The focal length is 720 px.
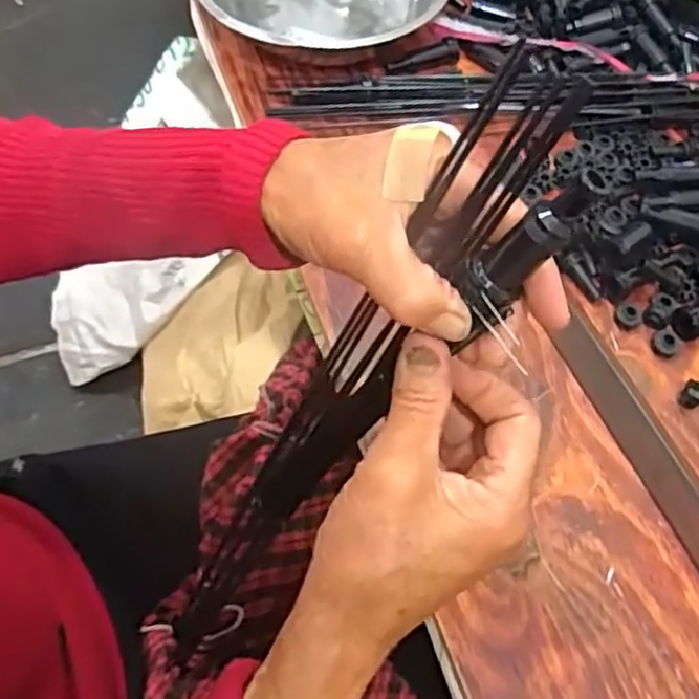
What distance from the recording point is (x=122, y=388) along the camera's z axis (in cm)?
133.9

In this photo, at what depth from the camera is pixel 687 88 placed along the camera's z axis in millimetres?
569

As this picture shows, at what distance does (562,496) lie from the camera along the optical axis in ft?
1.472

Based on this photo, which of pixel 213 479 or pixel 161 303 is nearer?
pixel 213 479

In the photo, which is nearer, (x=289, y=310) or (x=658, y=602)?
(x=658, y=602)

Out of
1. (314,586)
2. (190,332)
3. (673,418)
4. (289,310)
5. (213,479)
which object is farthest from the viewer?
(190,332)

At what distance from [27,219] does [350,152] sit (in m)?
0.160

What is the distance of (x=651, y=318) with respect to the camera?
1.621 ft

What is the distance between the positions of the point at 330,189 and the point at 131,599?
1.427 ft

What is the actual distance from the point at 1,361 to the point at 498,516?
127.2cm

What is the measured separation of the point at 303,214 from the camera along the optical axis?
27.8 cm

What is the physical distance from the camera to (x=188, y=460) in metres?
0.655

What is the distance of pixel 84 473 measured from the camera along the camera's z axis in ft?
2.102

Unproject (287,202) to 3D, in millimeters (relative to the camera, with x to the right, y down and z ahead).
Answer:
(-24, -58, 283)

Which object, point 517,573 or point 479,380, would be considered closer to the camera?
point 479,380

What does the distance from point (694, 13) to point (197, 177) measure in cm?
57.2

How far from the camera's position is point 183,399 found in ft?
3.213

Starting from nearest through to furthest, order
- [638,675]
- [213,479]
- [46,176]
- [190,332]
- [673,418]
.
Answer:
[46,176]
[638,675]
[673,418]
[213,479]
[190,332]

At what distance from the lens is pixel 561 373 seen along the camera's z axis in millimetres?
484

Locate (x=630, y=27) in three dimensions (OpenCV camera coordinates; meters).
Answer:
(0.264, -0.303, 0.615)

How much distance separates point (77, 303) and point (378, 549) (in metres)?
1.116

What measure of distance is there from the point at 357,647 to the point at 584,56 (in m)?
0.530

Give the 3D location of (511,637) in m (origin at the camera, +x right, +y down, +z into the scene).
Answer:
(0.091, 0.155, 0.415)
